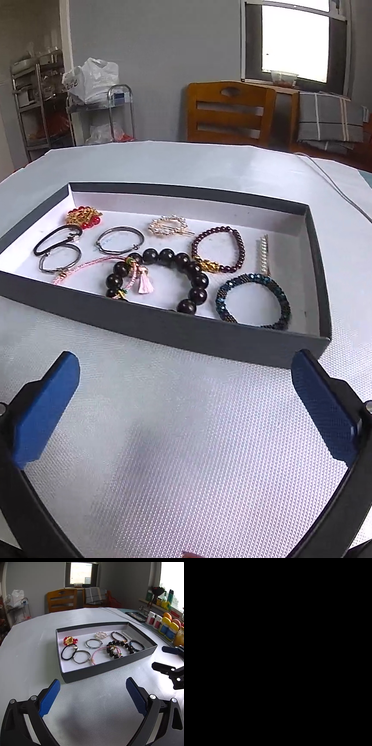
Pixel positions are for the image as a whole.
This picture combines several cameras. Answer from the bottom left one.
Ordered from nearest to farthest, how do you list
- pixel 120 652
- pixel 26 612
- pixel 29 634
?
pixel 120 652 < pixel 29 634 < pixel 26 612

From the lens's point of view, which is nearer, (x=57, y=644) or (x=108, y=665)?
(x=108, y=665)

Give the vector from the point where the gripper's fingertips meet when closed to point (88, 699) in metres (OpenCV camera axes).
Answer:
(-0.010, 0.049, 0.020)

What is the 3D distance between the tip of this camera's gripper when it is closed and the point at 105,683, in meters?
0.061

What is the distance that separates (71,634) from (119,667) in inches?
7.23

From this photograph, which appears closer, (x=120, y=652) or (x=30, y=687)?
(x=30, y=687)

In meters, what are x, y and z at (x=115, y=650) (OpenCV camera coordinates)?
(0.070, -0.010, 0.251)

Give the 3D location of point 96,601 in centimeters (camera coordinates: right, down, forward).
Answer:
(6.8, -73.4, 106.8)

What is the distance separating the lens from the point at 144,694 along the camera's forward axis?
68mm

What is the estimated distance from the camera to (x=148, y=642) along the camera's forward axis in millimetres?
263

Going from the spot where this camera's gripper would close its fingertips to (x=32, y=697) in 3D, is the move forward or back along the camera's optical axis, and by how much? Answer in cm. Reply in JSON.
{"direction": "back", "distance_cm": 6.7}

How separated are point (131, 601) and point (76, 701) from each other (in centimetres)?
132.1

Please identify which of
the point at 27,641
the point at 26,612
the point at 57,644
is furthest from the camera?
the point at 26,612

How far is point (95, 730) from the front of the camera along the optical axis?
106mm

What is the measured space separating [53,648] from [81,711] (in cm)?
19.5

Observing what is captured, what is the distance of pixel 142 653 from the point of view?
8.29 inches

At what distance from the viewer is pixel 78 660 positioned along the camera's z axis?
8.51 inches

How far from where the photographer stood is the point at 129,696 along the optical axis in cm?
15.3

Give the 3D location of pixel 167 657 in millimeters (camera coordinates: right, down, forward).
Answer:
(307, 13, 252)

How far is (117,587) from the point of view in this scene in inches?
41.69

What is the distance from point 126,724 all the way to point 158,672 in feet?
0.588

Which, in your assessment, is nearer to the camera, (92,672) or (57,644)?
(92,672)

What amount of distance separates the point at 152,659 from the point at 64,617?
1.484 ft

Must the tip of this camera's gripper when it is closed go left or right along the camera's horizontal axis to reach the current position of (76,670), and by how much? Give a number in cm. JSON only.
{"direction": "left", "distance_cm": 2.8}

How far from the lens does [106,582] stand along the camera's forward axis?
3.325 ft

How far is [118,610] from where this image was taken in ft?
2.038

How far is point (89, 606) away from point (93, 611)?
677 mm
